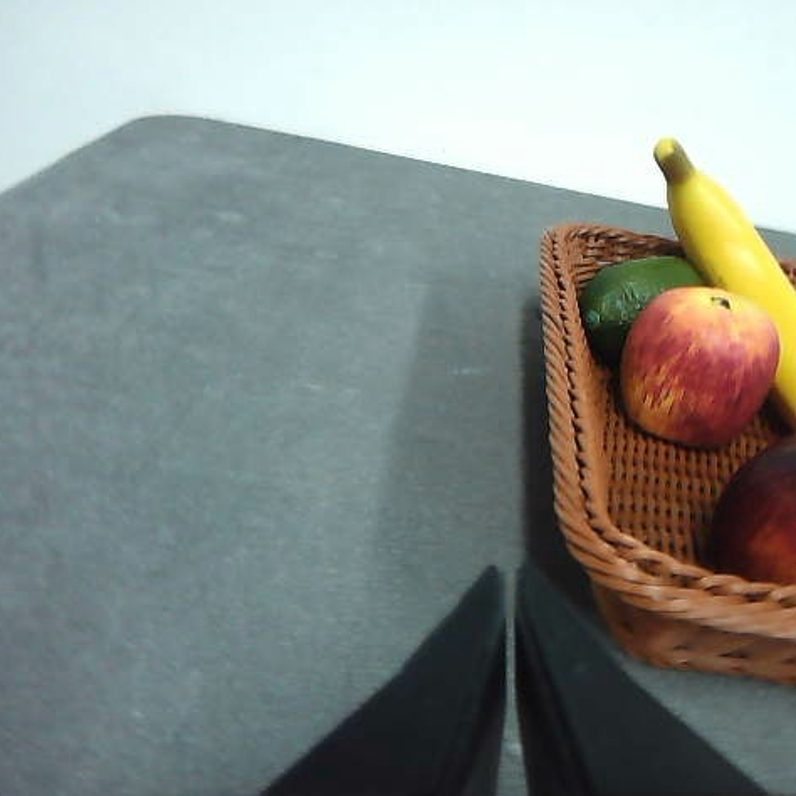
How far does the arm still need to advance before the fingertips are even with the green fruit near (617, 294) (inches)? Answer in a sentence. The approach depth from the fingertips to the green fruit near (617, 294) is about 10.9 in.
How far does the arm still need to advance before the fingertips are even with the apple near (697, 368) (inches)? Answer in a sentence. The approach depth from the fingertips to the apple near (697, 368) is about 8.2 in.
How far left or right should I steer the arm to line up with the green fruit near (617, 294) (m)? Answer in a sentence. The side-to-side move that centers the gripper on the green fruit near (617, 294) is 0.053 m right.
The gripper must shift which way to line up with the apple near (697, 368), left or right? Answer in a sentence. From the hand's current position, the apple near (697, 368) is to the right.
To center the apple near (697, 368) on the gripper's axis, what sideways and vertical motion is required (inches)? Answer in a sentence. To line the gripper up with the apple near (697, 368) in its own frame, it should move 3.1 in right and 1.2 in down.
